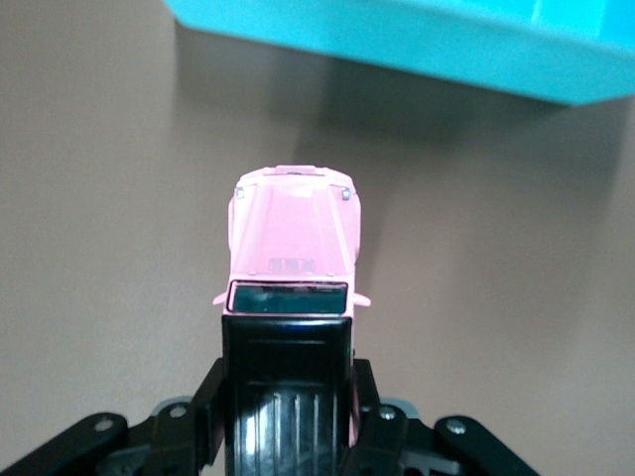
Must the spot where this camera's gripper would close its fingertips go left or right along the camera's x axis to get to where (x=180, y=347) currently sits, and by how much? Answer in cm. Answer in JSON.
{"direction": "left", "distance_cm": 8.5}

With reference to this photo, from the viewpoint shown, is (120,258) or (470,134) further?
(470,134)

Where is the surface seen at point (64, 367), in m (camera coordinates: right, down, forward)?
(-0.170, 0.086, 0.254)

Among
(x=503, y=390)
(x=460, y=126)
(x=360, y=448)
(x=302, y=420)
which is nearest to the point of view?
(x=360, y=448)

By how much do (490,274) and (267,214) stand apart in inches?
8.16

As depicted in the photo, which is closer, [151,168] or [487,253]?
[151,168]

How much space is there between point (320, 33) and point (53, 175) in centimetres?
18.9

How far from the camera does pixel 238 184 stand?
0.521ft

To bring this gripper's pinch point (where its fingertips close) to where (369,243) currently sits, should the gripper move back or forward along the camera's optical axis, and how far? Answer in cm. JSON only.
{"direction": "forward", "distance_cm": 10.8}

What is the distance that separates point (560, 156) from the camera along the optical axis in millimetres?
283

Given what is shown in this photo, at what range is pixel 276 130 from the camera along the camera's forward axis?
25.6 cm

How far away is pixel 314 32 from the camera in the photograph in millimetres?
225

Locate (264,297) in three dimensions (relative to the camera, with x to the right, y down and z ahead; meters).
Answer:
(-0.019, 0.019, 0.130)

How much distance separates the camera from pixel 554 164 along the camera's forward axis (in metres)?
0.28

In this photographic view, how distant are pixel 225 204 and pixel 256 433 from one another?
0.526 ft

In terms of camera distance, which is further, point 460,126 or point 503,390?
point 503,390

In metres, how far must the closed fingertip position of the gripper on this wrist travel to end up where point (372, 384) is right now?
0.04

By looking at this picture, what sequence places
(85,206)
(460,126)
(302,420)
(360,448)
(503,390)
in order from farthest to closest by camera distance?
1. (503,390)
2. (460,126)
3. (85,206)
4. (302,420)
5. (360,448)

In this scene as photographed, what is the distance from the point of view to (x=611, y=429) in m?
0.31

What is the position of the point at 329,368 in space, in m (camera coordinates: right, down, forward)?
(0.003, 0.043, 0.128)

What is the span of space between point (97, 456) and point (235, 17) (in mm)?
224

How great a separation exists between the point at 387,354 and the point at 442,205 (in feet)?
0.38

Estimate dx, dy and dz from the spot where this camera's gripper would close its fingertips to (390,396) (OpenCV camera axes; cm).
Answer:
(6.3, 5.7, 12.2)

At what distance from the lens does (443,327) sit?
0.28 metres

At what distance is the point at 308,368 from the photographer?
0.13 m

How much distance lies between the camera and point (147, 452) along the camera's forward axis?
0.10 m

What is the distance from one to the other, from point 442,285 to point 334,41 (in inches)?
7.13
